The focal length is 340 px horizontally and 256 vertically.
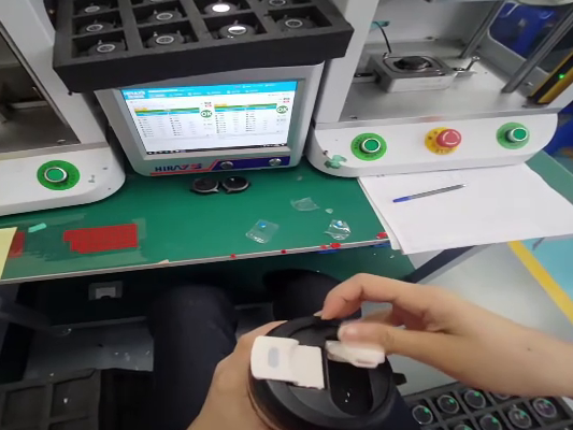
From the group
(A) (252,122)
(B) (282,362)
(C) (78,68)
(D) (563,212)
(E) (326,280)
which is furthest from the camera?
(E) (326,280)

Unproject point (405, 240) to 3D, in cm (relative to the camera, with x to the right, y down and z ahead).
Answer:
(17.1, 5.1, 52.5)

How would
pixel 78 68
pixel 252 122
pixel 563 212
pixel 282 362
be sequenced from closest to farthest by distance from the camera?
pixel 282 362 < pixel 78 68 < pixel 252 122 < pixel 563 212

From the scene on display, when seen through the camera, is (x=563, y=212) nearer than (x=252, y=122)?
No

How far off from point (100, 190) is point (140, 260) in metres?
0.161

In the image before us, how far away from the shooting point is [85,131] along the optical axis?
459mm

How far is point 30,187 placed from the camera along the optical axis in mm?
471

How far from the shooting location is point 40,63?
1.157 ft

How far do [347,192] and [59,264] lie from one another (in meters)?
0.460

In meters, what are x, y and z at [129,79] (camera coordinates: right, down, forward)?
(-0.169, -0.192, 0.358)

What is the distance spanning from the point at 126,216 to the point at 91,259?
99 millimetres

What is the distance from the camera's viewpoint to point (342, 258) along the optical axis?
3.322 feet

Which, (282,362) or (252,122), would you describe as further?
(252,122)

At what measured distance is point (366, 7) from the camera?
394 millimetres

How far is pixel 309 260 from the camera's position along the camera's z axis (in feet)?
3.233

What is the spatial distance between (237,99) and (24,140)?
35.0 cm

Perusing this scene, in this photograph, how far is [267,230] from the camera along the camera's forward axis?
0.512m

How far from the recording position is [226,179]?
567 mm

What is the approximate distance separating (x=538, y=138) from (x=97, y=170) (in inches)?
28.53

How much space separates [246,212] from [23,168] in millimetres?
343

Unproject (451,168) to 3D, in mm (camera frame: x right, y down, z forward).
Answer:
(275, -103, 626)

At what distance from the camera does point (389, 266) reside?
3.438 ft
